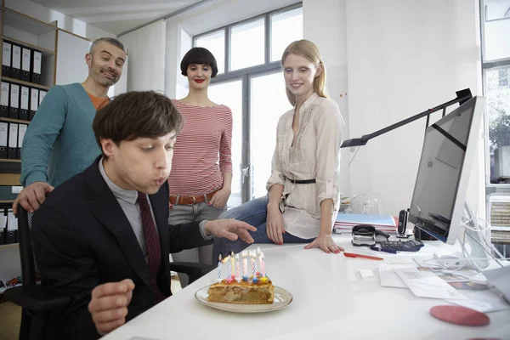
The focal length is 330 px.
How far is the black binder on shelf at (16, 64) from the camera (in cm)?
292.2
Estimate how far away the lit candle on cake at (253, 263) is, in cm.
77.0
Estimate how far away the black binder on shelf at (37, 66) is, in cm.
308.4
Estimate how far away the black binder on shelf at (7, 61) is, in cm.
284.2
